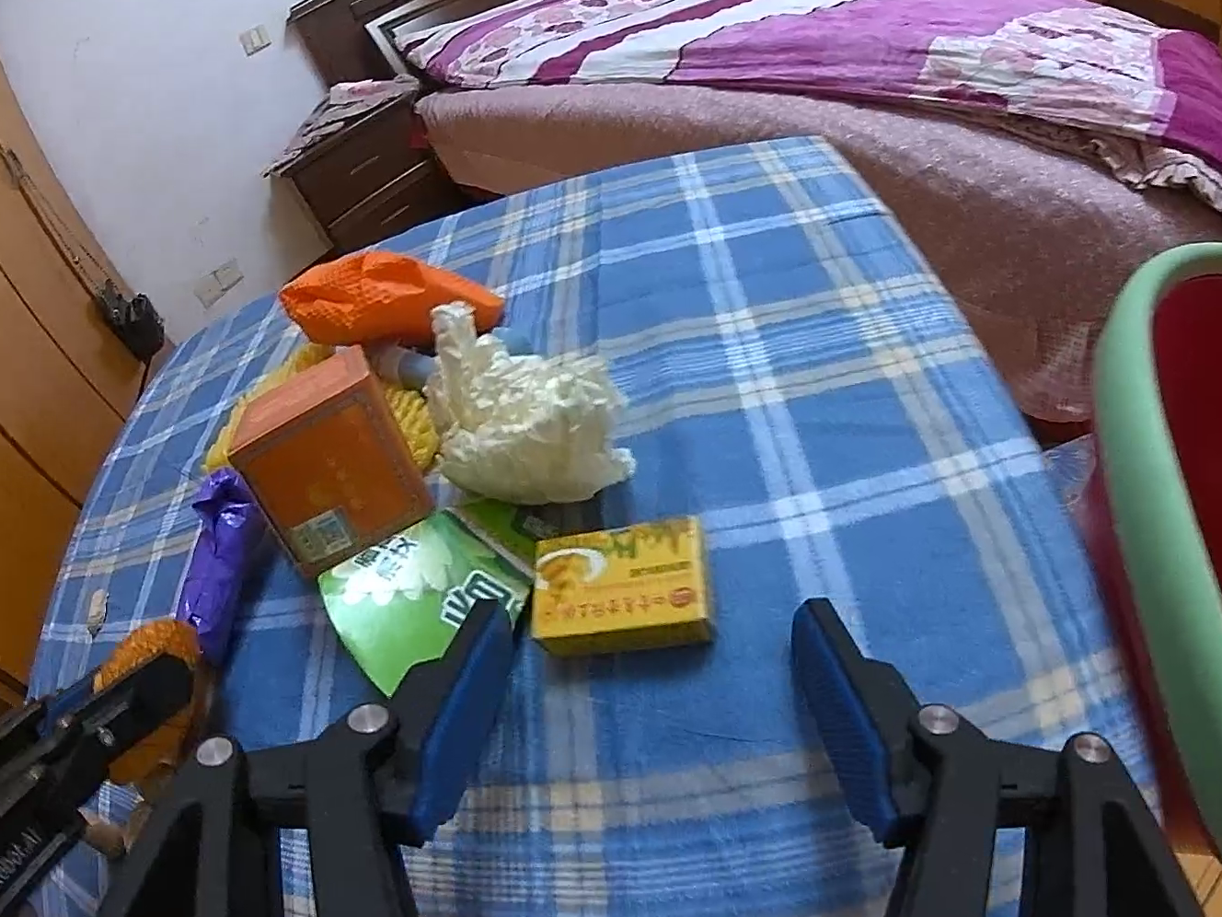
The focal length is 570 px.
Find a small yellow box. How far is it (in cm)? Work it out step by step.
Position in the image: (627, 587)
Endpoints: (611, 530), (624, 649)
Apparent span = √((624 - 611)² + (649 - 530)²) = 120 px
Physical span ≈ 2.8 cm
Depth = focal length × physical span / apparent span = 570 × 2.8 / 120 = 13.3 cm
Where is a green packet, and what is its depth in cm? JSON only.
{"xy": [397, 599], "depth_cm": 12.6}
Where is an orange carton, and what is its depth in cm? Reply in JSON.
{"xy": [320, 450], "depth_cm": 12.5}
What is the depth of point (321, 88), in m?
1.319
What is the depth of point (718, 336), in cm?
19.6
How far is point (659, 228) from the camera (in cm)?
25.4
